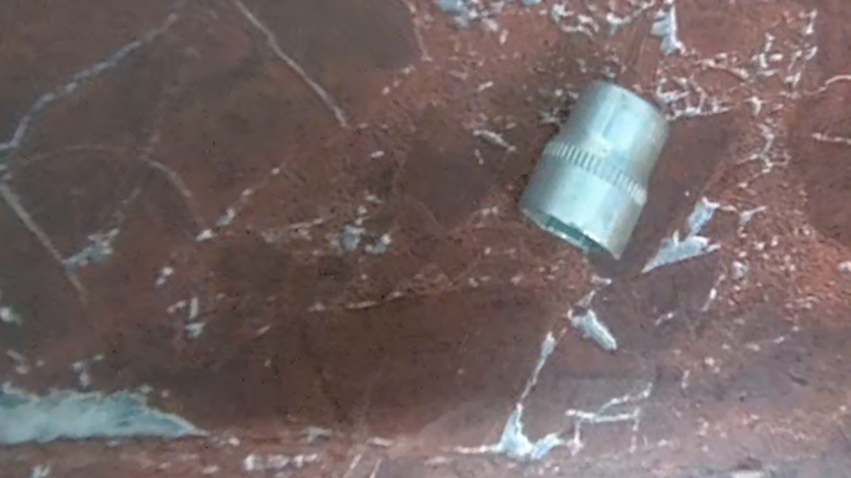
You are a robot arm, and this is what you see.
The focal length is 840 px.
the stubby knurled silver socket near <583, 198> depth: 129 mm
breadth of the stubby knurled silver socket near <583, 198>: 17 mm
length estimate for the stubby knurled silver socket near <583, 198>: 24 mm
